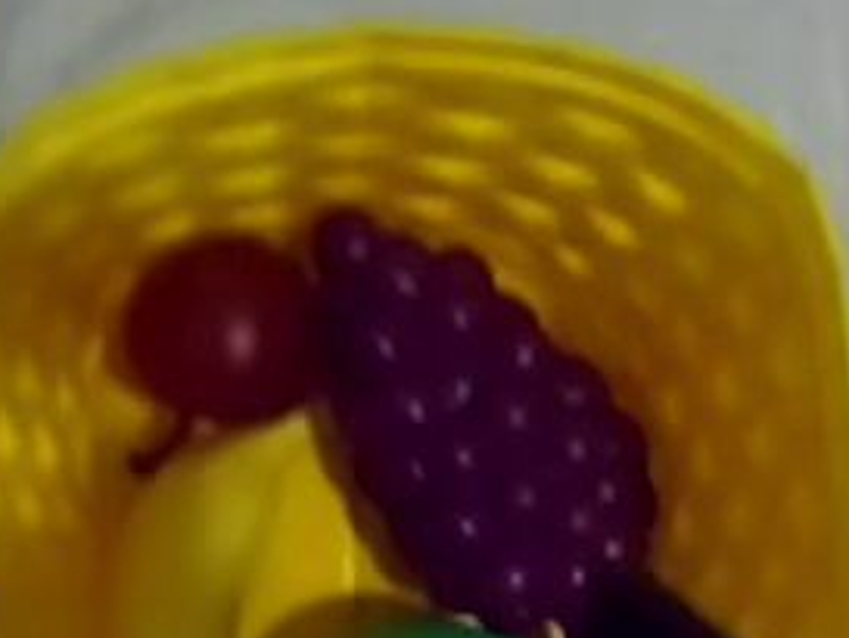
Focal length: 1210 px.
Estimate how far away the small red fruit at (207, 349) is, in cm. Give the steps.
Physical span ≈ 4.7 cm
Edge pixels: (129, 358), (315, 338)
Span in pixels = √((315 − 129)² + (358 − 338)²) = 187 px
Depth = focal length × physical span / span in pixels = 1210 × 4.7 / 187 = 30.4 cm
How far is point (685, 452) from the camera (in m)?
0.275
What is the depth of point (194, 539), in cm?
30.2
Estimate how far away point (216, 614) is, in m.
0.296
